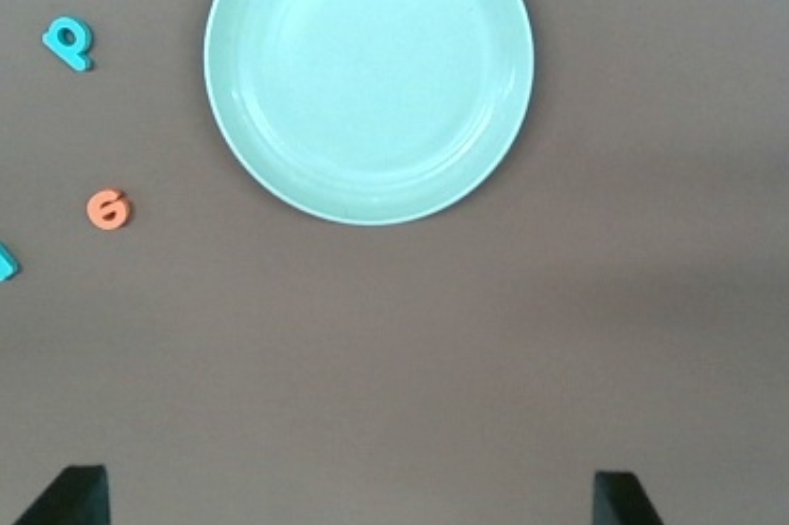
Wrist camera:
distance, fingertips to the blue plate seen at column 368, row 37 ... 381 mm
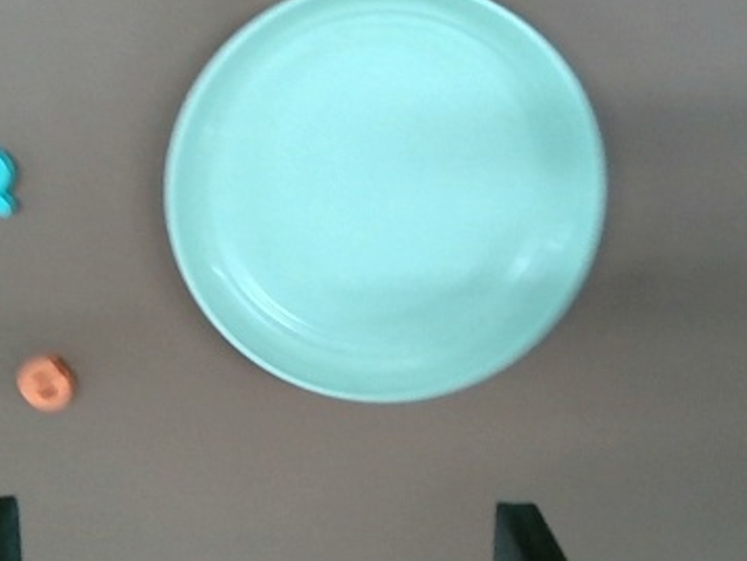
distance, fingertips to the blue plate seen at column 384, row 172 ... 241 mm
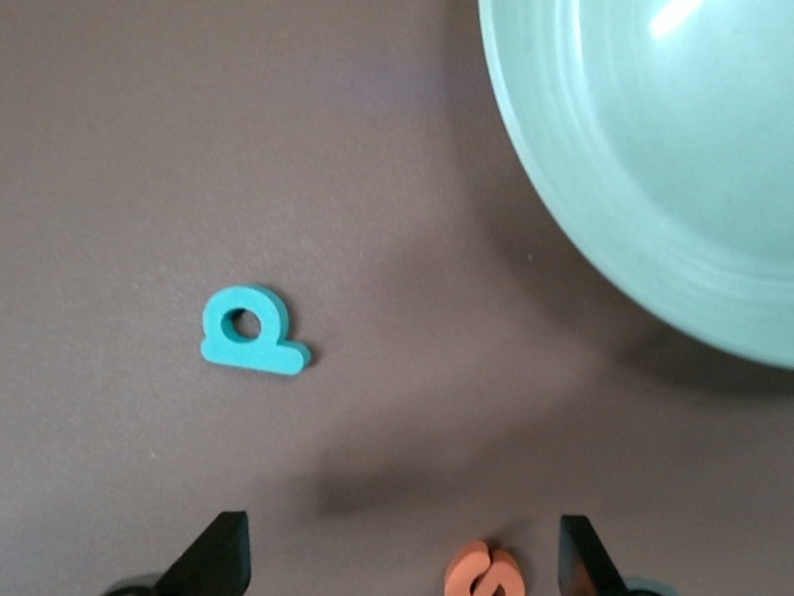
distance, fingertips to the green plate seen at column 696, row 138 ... 144 mm
